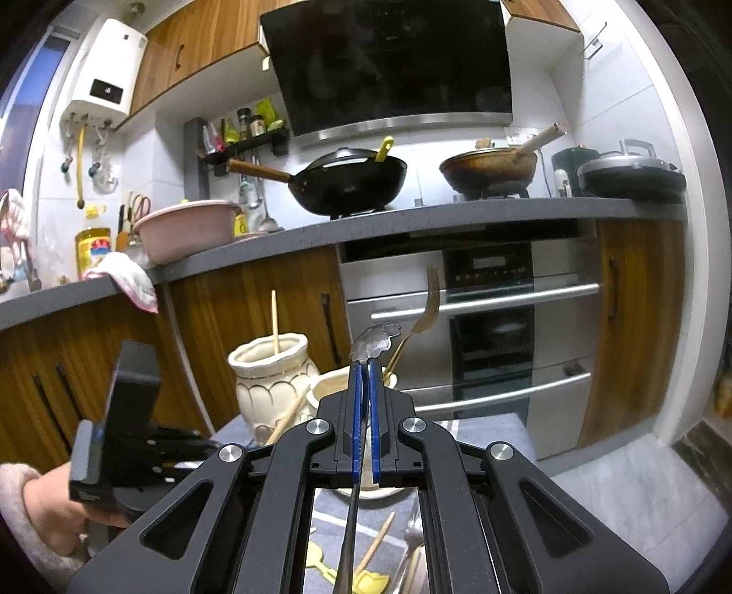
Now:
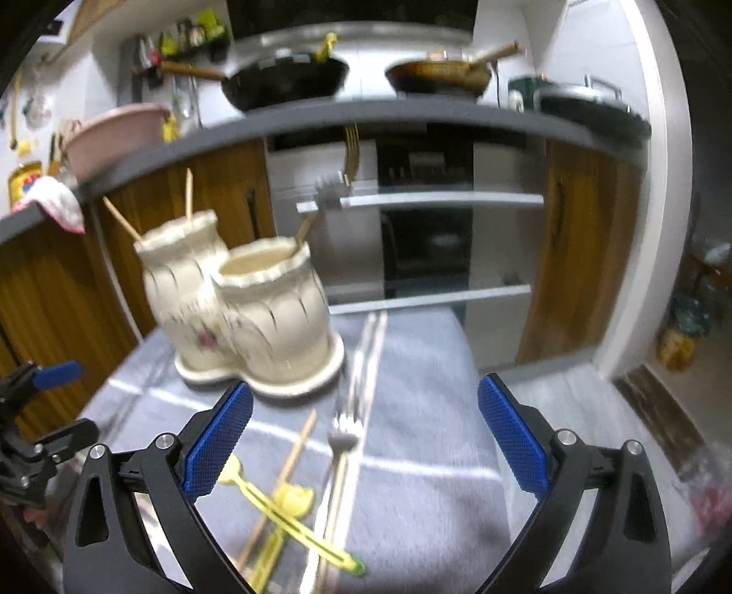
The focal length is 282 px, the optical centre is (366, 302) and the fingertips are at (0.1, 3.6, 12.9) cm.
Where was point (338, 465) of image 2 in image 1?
[412, 556]
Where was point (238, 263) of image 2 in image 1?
[329, 385]
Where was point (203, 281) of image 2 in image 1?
[297, 399]
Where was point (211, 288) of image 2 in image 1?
[305, 407]
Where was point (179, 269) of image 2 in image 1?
[274, 387]
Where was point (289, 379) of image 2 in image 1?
[371, 485]
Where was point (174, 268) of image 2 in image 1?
[270, 386]
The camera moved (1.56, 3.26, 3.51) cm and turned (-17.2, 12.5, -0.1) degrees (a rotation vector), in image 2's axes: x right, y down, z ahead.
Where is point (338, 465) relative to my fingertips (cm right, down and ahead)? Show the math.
In image 1: (412, 556)
Lens distortion: too large to triangulate
Depth ≈ 17.3 cm
Right of the camera ≈ -2.0 cm
Down from the camera ≈ 11.4 cm
From the fingertips = (right, down, depth) - fingertips = (-2.0, 11.4, 17.3) - (0.1, 3.6, 12.9) = (-2.1, 7.8, 4.4) cm
Between the fingers? no
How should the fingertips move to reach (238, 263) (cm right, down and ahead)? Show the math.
In image 1: (329, 385)
Lens distortion: too large to triangulate
Depth ≈ 22.0 cm
Right of the camera ≈ -10.9 cm
Down from the camera ≈ -3.3 cm
From the fingertips = (right, down, depth) - fingertips = (-10.9, -3.3, 22.0) - (0.1, 3.6, 12.9) = (-11.0, -6.9, 9.1) cm
Between the fingers? no
